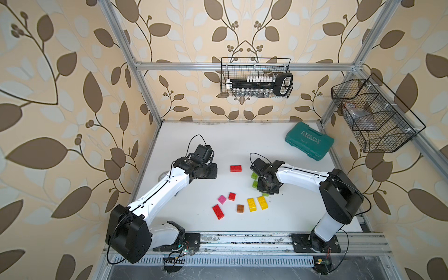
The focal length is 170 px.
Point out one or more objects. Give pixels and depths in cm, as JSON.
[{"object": "yellow lego brick", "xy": [253, 208], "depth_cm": 84.5}, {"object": "green plastic tool case", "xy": [311, 142], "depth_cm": 105.0}, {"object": "red long lego brick", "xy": [234, 168], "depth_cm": 97.3}, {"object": "orange lego brick", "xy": [240, 208], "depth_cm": 83.7}, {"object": "small red lego brick", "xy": [232, 196], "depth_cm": 87.4}, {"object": "black socket set holder", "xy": [280, 84], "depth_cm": 85.1}]
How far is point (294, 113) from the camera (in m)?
1.199
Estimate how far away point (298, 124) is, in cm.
114.8
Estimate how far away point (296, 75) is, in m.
0.984
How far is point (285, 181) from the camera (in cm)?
61.9
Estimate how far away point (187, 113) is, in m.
1.207
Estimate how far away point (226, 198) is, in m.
0.885
